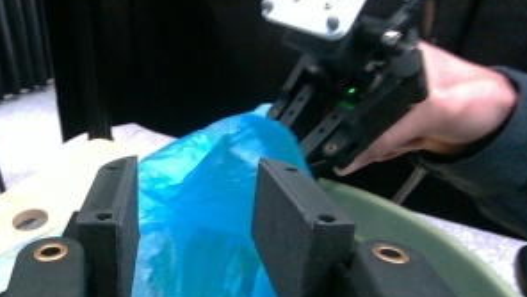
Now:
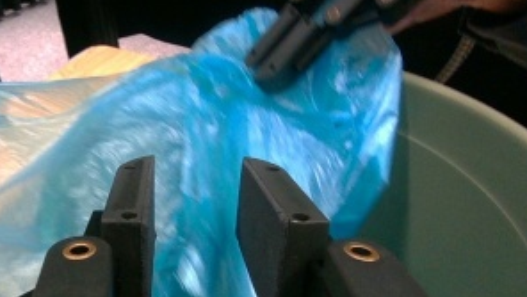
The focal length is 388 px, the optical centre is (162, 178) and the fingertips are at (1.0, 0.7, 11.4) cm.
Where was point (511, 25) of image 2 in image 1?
[457, 163]
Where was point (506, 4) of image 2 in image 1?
[447, 149]
